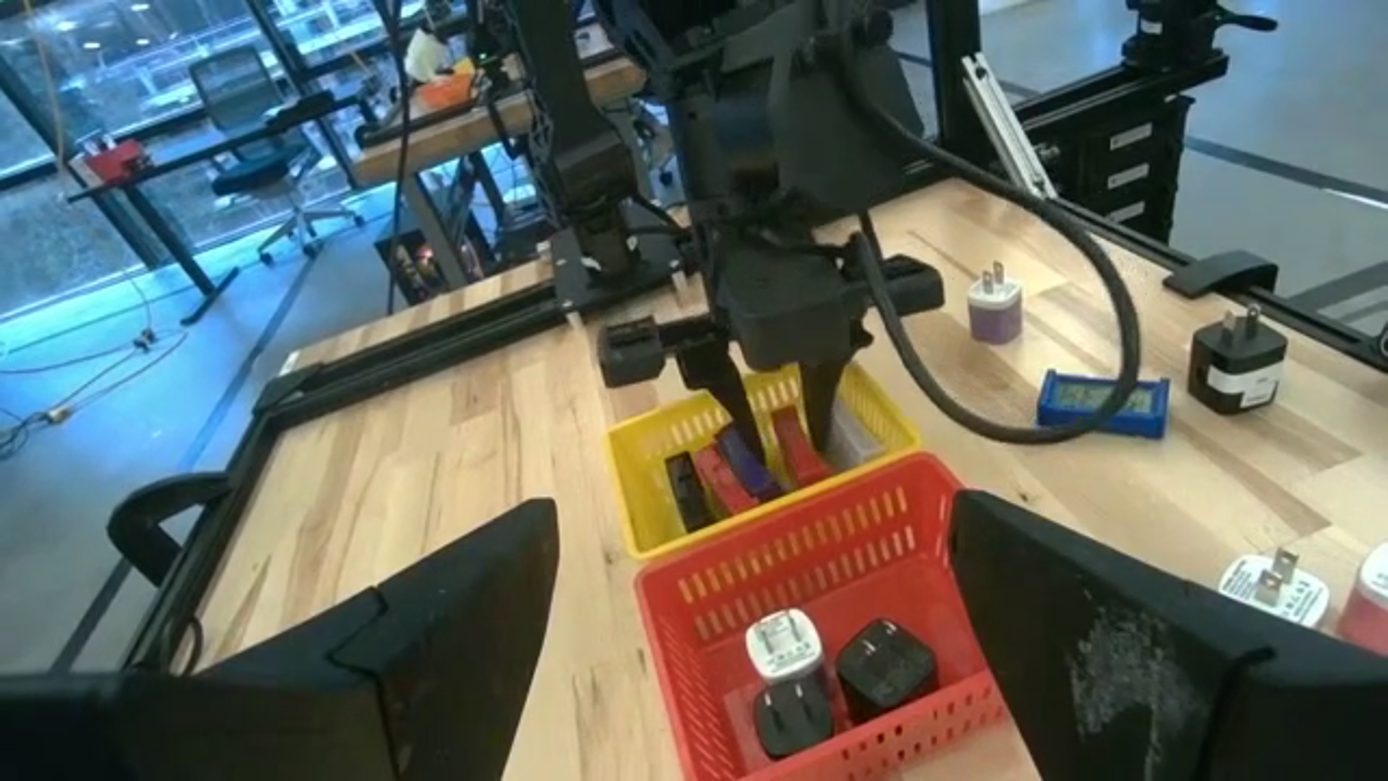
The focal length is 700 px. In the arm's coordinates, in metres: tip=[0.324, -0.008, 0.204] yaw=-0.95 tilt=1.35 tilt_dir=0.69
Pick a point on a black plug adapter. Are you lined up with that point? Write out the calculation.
Black plug adapter: pixel (890, 673)
Spot straight below the gripper: below the image
Offset right in the image ≈ 0.012 m
Offset up in the image ≈ 0.086 m
Image right, in the arm's axes = (cos(yaw), sin(yaw)) = (cos(-0.95), sin(-0.95)) = (0.582, -0.813)
Image up, in the arm's axes = (-sin(yaw), cos(yaw)) = (0.813, 0.582)
Move = offset right × image right + offset up × image up = 0.012 × (0.582, -0.813) + 0.086 × (0.813, 0.582) = (0.077, 0.040) m
Target = tip + move = (0.324, -0.008) + (0.077, 0.040) = (0.401, 0.032) m
Distance to move = √(0.077² + 0.040²) = 0.087 m
Lined up (within 0.02 m)? 0.087 ≥ 0.02, so no
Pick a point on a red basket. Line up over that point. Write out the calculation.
Red basket: pixel (840, 556)
Spot straight below the gripper: below the image
Offset right in the image ≈ 0.003 m
Offset up in the image ≈ 0.163 m
Image right, in the arm's axes = (cos(yaw), sin(yaw)) = (cos(-0.95), sin(-0.95)) = (0.582, -0.813)
Image up, in the arm's axes = (-sin(yaw), cos(yaw)) = (0.813, 0.582)
Move = offset right × image right + offset up × image up = 0.003 × (0.582, -0.813) + 0.163 × (0.813, 0.582) = (0.134, 0.092) m
Target = tip + move = (0.324, -0.008) + (0.134, 0.092) = (0.458, 0.084) m
Distance to move = √(0.134² + 0.092²) = 0.163 m
Already lined up (within 0.02 m)? 0.163 ≥ 0.02, so no
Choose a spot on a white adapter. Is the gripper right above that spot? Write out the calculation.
White adapter: pixel (784, 636)
Spot straight below the gripper: below the image
Offset right in the image ≈ -0.027 m
Offset up in the image ≈ 0.113 m
Image right, in the arm's axes = (cos(yaw), sin(yaw)) = (cos(-0.95), sin(-0.95)) = (0.582, -0.813)
Image up, in the arm's axes = (-sin(yaw), cos(yaw)) = (0.813, 0.582)
Move = offset right × image right + offset up × image up = -0.027 × (0.582, -0.813) + 0.113 × (0.813, 0.582) = (0.076, 0.088) m
Target = tip + move = (0.324, -0.008) + (0.076, 0.088) = (0.400, 0.080) m
Distance to move = √(0.076² + 0.088²) = 0.116 m
Lined up (within 0.02 m)? 0.116 ≥ 0.02, so no
